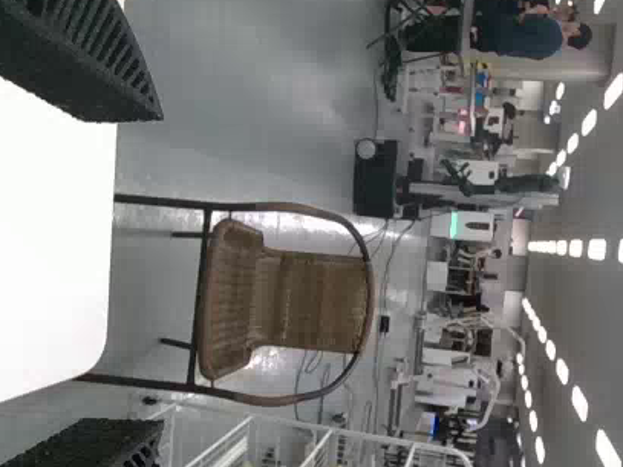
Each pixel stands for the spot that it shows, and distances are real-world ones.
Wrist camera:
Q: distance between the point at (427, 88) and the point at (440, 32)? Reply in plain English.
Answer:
Straight-line distance, the point at (427, 88) to the point at (440, 32): 1.23 m.
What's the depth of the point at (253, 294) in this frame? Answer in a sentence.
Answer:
The camera sees the point at (253, 294) at a depth of 1.86 m.
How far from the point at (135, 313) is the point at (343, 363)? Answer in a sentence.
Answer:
A straight line from the point at (343, 363) to the point at (135, 313) would be 3.06 m long.
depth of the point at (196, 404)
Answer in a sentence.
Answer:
The picture puts the point at (196, 404) at a depth of 2.33 m.
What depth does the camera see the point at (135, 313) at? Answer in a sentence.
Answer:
The z-distance from the camera to the point at (135, 313) is 2.00 m.
